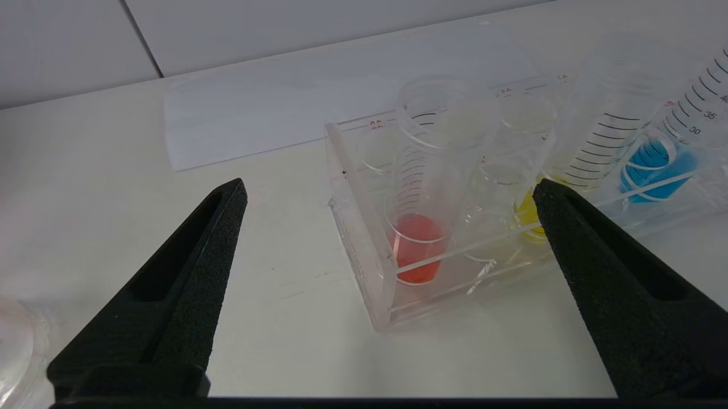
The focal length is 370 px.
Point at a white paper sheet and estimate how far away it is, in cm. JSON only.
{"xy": [256, 114], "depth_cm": 28.1}
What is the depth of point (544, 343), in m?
0.191
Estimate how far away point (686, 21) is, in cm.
36.7
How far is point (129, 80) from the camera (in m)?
0.308
